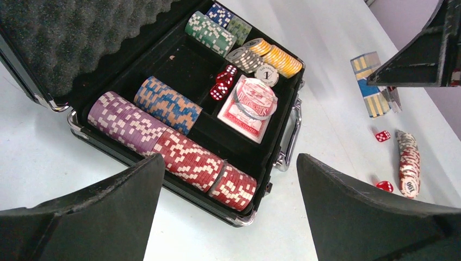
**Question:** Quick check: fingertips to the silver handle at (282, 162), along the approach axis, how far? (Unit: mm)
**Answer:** ~75 mm

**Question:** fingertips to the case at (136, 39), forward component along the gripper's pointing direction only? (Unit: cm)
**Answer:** ~17.6 cm

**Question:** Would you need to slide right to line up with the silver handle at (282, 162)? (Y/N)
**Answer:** Y

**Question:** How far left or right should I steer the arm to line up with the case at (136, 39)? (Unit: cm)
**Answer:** left 10.9 cm

